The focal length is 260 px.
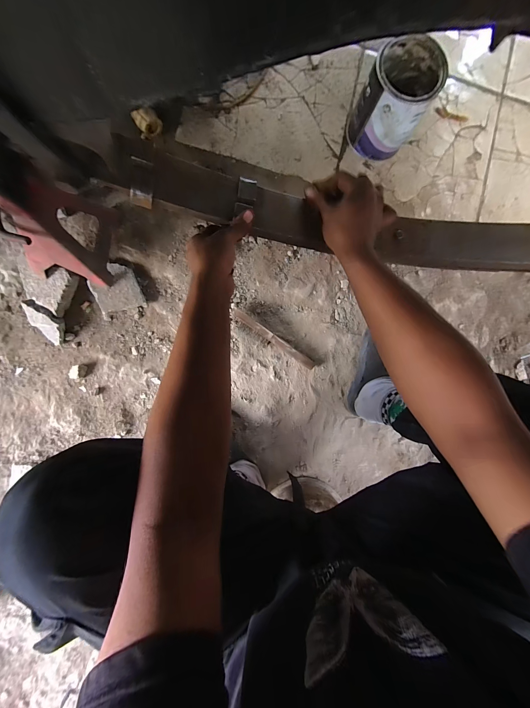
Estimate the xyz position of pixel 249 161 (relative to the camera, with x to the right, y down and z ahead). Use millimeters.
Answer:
(-38, -457, 613)

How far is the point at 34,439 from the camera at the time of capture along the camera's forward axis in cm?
60.6

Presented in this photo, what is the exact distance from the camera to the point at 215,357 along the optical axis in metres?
0.294

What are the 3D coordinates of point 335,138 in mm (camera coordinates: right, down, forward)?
(174, -529, 633)

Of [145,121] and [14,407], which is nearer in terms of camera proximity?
[145,121]

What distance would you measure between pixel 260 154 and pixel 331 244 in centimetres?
42.3

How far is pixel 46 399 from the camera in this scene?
61.0 centimetres

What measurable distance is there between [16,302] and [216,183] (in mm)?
571

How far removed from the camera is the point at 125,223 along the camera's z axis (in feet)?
1.923

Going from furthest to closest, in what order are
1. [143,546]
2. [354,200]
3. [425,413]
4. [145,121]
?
[145,121] → [354,200] → [425,413] → [143,546]

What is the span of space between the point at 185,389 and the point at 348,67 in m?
0.875

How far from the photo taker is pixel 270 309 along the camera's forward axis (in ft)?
2.101

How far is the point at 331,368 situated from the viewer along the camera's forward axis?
656 mm

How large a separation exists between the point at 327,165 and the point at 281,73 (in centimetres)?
24.1

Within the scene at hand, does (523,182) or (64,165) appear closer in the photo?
(64,165)

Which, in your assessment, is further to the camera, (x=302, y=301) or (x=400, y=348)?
(x=302, y=301)

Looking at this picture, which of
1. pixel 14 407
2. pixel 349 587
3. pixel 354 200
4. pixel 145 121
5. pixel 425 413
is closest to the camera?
pixel 349 587

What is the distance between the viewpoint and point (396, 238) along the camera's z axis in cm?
41.7

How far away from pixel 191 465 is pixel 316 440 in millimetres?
481

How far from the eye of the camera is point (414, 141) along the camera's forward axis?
65.1 centimetres

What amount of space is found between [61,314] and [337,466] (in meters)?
0.755

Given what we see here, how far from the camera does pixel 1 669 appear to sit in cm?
56.5

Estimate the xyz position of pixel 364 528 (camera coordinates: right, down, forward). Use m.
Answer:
(0.154, 0.269, 0.397)
